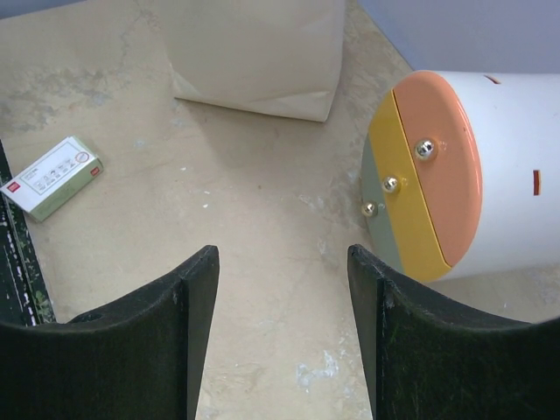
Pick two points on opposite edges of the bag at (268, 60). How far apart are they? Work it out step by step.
True span: about 25.8 cm
Opposite edges: (170, 60), (341, 60)
Span in pixels = 341 - 170 = 171 px
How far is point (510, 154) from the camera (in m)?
0.293
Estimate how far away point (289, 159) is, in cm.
55.7
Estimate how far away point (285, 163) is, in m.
0.553
